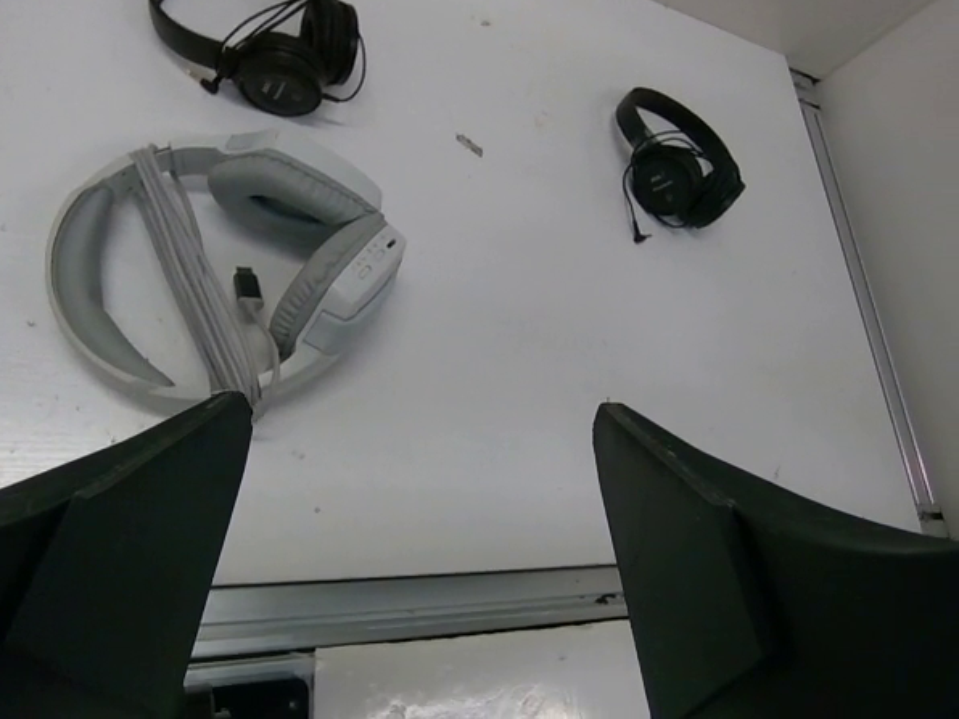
Suppose you drive the end effector forward by 9 cm. Would you still come up short of the earcup at (332, 259)? Yes
In this image, how far are the gripper's fingertips from the headphones at (280, 71)? Reply in plain English. It measures 41.5 cm.
For alignment with the earcup at (332, 259), what lateral step should the arm take? Reply in plain English. That's 6.6 cm left.
